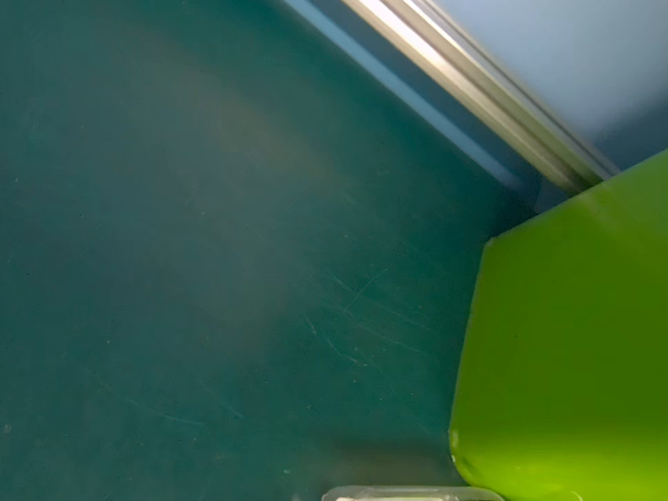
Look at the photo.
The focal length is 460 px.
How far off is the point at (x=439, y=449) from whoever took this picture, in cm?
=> 35.3 centimeters
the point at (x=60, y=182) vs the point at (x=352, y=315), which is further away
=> the point at (x=352, y=315)
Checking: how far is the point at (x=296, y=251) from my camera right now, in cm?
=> 32.8 centimeters
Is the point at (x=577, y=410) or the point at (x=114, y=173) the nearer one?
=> the point at (x=114, y=173)
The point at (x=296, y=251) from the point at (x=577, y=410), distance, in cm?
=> 19.0 centimeters
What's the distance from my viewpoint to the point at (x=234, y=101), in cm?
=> 33.6 centimeters
